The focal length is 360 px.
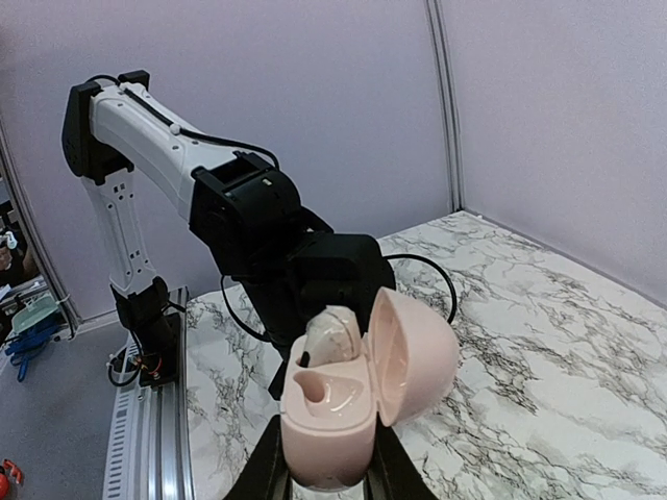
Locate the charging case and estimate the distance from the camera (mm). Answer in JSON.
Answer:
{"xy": [328, 431], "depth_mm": 62}

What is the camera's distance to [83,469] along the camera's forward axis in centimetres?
34.3

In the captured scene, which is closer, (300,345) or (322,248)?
(300,345)

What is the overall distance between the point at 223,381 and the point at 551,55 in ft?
2.580

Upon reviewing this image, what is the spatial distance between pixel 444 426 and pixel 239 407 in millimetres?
260

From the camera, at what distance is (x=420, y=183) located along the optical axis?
0.899 metres

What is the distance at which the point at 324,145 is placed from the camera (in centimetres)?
78.3

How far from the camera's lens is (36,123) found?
0.546 m

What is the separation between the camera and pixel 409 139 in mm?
848

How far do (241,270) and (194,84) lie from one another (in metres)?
0.554

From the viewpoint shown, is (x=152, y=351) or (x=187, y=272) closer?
(x=152, y=351)

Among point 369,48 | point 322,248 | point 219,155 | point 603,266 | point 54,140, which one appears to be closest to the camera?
point 322,248

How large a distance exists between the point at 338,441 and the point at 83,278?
829 mm

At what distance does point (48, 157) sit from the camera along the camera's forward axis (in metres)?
0.579

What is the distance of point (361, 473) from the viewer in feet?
0.216

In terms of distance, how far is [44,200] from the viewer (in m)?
0.602

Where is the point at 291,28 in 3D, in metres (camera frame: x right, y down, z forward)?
(-0.071, -0.469, 0.670)

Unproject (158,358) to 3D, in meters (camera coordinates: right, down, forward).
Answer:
(-0.273, 0.184, 0.530)
